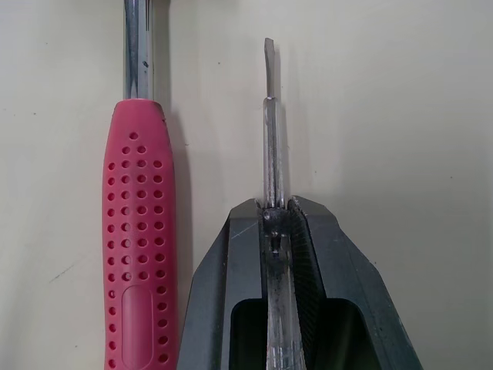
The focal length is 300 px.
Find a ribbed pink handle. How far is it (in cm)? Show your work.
Pixel: (139, 239)
Endpoints: (103, 235), (175, 234)
Apparent span = √((175 − 103)² + (235 − 234)²) = 72 px
Physical span ≈ 2.1 cm
Depth = focal length × physical span / apparent span = 300 × 2.1 / 72 = 8.8 cm
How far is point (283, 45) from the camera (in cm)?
10.5
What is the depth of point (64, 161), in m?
0.10
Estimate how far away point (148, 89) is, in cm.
9.8
